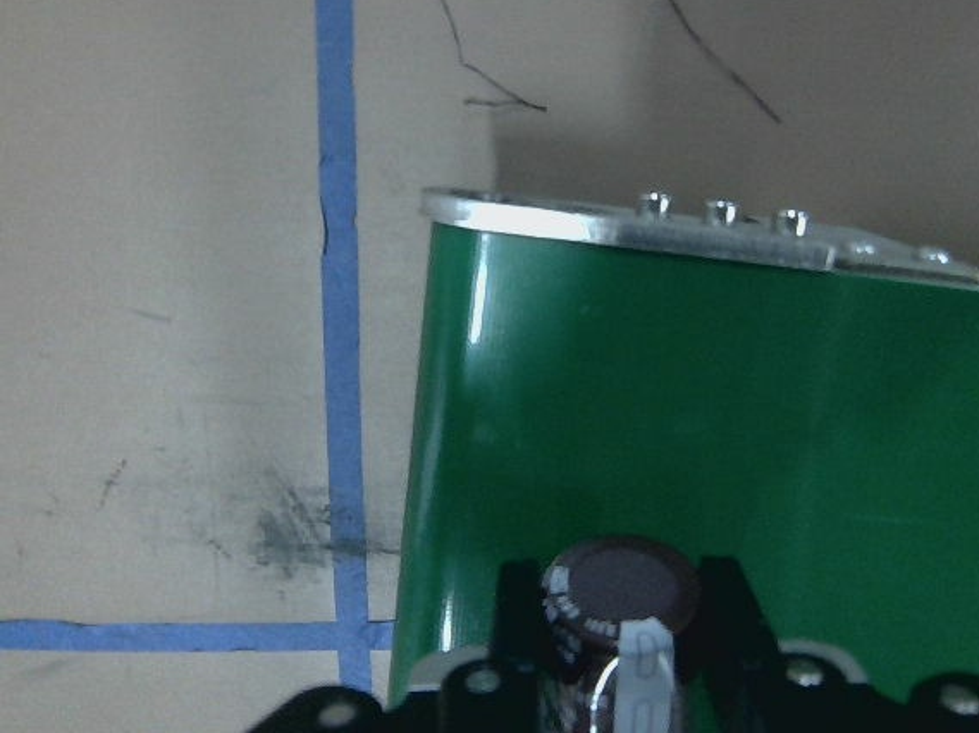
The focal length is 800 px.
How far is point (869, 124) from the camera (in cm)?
22.3
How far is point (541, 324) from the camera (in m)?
0.16
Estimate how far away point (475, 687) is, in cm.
11.1
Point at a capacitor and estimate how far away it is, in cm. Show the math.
Position in the image: (621, 594)
Endpoints: (553, 634), (687, 634)
Size in the image = 687 − 553 = 134 px
Actual size ≈ 2.2 cm
Depth = focal length × actual size ÷ size in the image = 800 × 2.2 ÷ 134 = 13.1 cm
